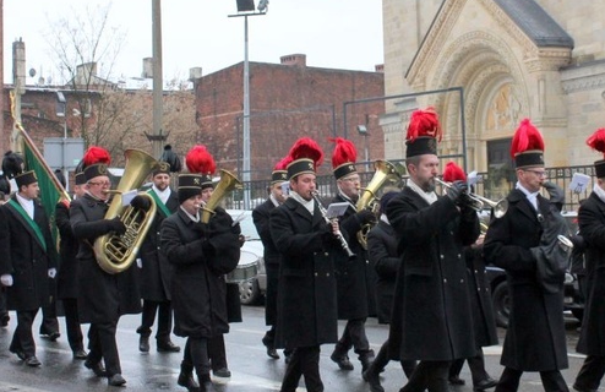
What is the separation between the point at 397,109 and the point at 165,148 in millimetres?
20613

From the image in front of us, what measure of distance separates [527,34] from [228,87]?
110 feet

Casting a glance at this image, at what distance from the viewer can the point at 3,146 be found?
4908cm

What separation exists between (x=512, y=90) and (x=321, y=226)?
2111 cm

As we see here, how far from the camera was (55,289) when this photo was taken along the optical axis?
1321 cm

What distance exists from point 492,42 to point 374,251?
19.2m

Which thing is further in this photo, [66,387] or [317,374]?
[66,387]

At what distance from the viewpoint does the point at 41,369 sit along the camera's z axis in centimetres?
1200

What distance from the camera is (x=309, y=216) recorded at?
9.06 metres

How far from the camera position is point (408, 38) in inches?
1323

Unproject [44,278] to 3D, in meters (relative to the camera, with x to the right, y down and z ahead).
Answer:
(-2.91, 0.93, 13.27)

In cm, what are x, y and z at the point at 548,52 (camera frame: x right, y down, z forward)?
(573, -336, 2721)

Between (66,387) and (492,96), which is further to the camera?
(492,96)

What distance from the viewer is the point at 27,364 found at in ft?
40.2

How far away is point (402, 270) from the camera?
8.20 meters

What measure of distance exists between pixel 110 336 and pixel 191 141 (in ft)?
155

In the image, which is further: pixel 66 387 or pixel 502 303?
pixel 502 303

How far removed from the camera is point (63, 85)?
129ft

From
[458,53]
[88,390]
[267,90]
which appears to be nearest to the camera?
[88,390]

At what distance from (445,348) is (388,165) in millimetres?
3670

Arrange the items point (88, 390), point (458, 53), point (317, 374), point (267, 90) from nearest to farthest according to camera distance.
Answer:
point (317, 374)
point (88, 390)
point (458, 53)
point (267, 90)

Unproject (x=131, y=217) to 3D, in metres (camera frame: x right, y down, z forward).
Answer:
(-1.59, 0.20, 10.89)

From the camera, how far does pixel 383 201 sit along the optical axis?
32.1ft
